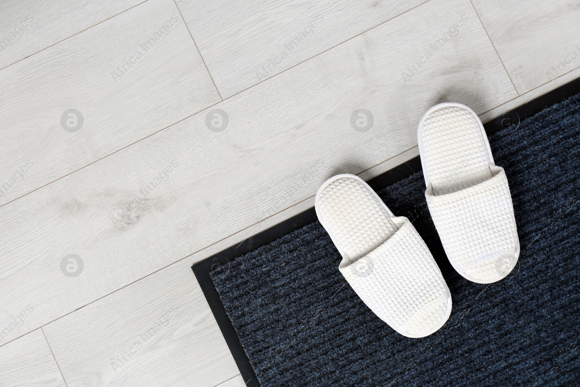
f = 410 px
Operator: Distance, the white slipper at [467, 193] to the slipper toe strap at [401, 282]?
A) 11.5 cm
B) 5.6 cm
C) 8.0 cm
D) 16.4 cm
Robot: D
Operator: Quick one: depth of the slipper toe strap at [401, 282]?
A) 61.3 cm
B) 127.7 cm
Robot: A
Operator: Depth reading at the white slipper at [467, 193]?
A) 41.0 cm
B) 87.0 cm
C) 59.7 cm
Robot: C
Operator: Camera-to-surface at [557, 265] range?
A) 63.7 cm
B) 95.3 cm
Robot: A
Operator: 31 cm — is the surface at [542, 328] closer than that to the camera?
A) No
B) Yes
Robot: A
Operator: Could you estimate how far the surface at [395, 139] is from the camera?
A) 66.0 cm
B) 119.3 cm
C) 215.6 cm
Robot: A
